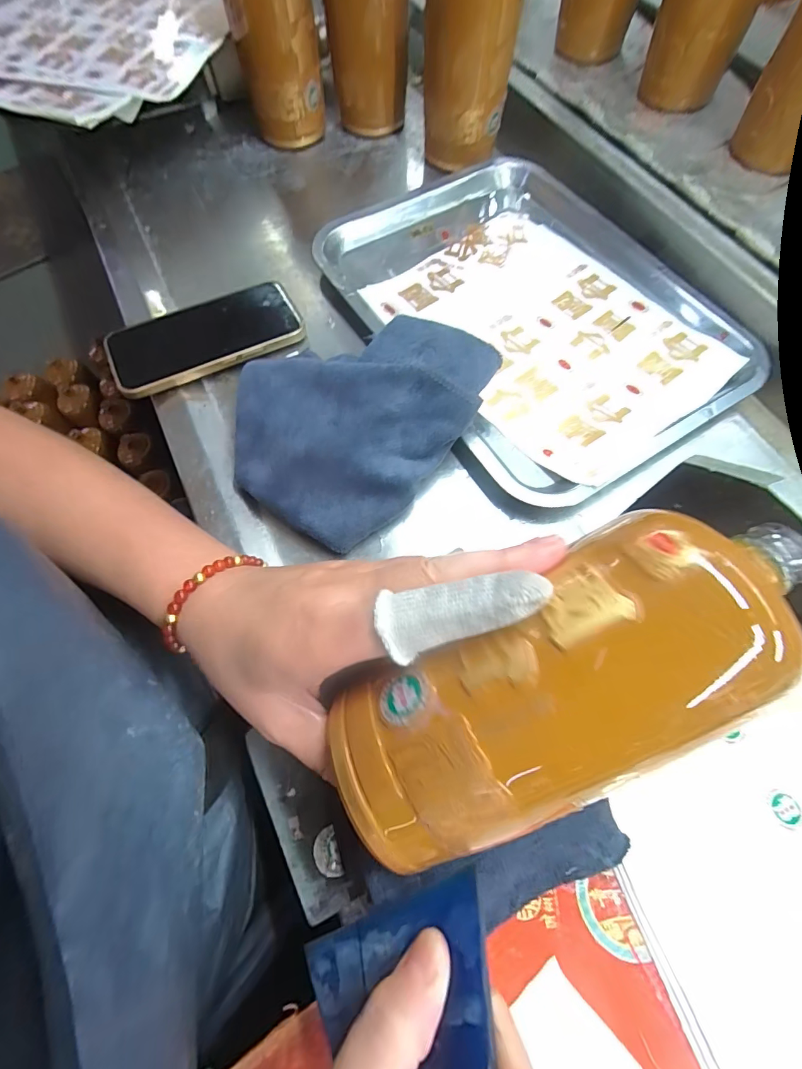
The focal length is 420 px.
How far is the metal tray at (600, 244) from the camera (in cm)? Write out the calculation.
Opposite edges: (415, 192), (657, 459)
Physical size across the view ≈ 31.8 cm
Apparent size = √((657 - 415)² + (459 - 192)²) = 360 px
Distance from the camera = focal length · physical size / apparent size = 420 · 31.8 / 360 = 37.1 cm
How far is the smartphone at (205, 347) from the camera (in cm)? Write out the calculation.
Opposite edges: (110, 372), (295, 309)
Physical size across the view ≈ 16.7 cm
Apparent size = √((295 - 110)² + (372 - 309)²) = 195 px
Distance from the camera = focal length · physical size / apparent size = 420 · 16.7 / 195 = 36.0 cm
